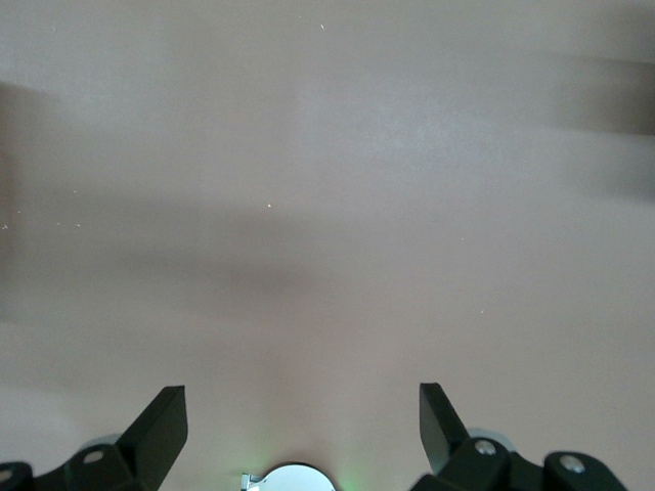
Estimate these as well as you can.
the point at (239, 368) depth from viewpoint: 69 centimetres
direct distance the point at (186, 229)–the point at (123, 51): 28 centimetres
the point at (228, 180)–the point at (613, 349) distance: 69 centimetres
the point at (249, 432) ↔ the point at (239, 368) distance: 13 centimetres
distance from camera to the point at (364, 338): 67 centimetres
